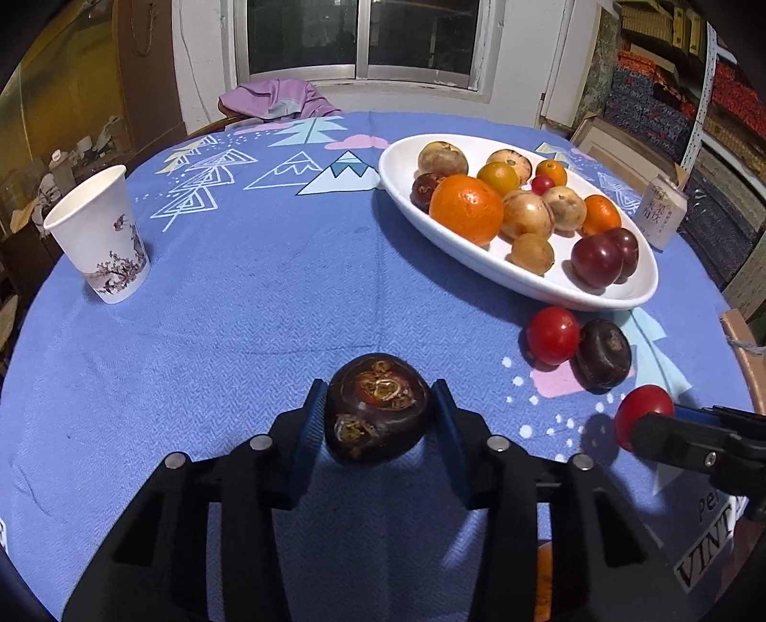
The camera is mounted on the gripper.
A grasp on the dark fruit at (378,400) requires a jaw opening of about 3.9 cm.
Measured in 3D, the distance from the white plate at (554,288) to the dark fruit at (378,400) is 10.0 cm.
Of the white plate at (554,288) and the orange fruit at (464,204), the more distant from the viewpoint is the orange fruit.
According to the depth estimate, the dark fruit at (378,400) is 10.4 cm from the camera.
